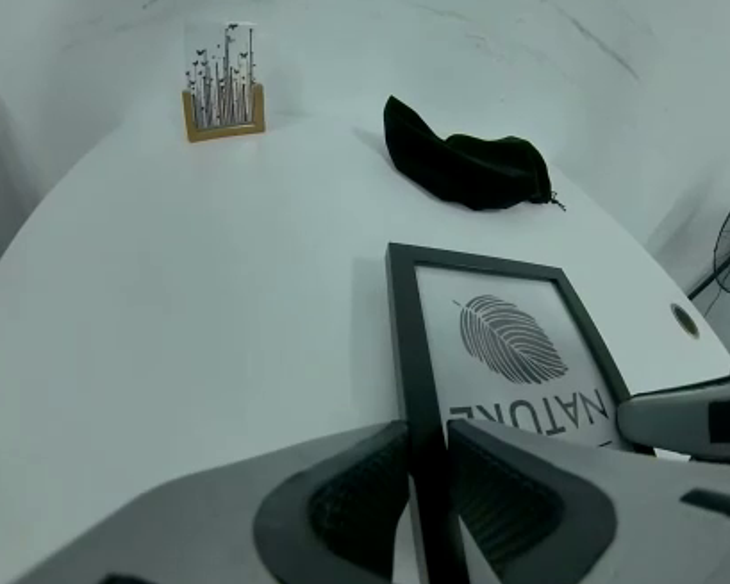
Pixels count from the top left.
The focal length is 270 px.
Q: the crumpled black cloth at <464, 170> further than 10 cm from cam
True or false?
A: True.
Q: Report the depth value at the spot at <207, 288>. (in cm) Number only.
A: 17.6
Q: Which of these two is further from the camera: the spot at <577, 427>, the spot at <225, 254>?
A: spot at <225, 254>
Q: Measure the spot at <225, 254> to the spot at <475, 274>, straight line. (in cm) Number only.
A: 17.7
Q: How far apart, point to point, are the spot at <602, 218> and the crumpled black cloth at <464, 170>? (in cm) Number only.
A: 36.1
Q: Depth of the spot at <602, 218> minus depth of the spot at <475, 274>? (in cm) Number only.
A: 23.4
